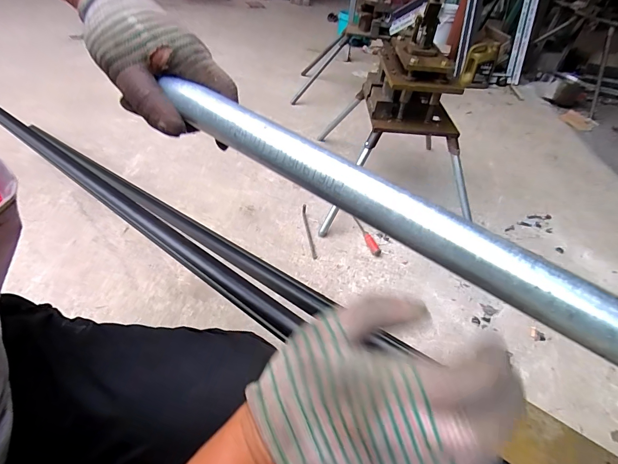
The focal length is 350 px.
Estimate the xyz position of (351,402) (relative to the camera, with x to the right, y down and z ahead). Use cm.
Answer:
(2.2, 8.9, 18.5)

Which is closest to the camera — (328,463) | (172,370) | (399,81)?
(328,463)

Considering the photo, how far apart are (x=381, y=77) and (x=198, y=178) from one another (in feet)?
2.48

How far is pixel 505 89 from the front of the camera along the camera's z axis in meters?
2.35

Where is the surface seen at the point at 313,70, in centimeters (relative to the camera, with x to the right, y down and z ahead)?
(2.9, -106.6, 232.9)

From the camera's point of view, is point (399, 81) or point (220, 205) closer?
point (399, 81)

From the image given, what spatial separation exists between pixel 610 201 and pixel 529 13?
5.149 ft

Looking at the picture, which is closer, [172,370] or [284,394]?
[284,394]

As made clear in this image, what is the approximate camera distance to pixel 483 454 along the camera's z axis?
0.18 meters

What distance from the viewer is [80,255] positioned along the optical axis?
3.391 feet

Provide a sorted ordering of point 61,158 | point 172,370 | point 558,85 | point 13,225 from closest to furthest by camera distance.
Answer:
point 13,225, point 172,370, point 61,158, point 558,85

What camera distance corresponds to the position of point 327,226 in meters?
1.15

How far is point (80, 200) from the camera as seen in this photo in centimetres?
121.2

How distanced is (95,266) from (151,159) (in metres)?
0.62

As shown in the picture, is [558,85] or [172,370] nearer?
[172,370]

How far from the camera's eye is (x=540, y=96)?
7.527ft

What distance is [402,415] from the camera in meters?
0.18

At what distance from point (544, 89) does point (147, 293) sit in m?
2.60

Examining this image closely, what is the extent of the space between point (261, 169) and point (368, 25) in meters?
1.02

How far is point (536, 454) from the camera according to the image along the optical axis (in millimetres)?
351

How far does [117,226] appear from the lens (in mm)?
1158

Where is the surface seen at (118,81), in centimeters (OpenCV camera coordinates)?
(-15.0, -11.9, 27.8)

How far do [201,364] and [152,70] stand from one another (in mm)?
262
